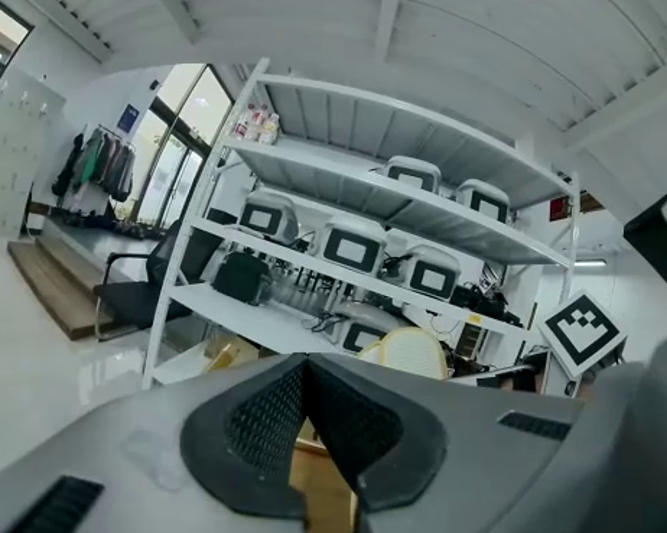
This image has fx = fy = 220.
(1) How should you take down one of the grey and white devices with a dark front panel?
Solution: Grip it firmly by its body, keep it level, and check for any attached cables before lifting it clear.
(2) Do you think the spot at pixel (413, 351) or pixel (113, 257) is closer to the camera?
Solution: spot at pixel (413, 351)
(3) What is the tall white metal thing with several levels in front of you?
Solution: It is a shelving rack with things stored on it.
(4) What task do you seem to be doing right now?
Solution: It's unclear from this one view
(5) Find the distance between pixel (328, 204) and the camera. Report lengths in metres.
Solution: 1.48
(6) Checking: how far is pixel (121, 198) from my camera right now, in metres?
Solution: 2.54
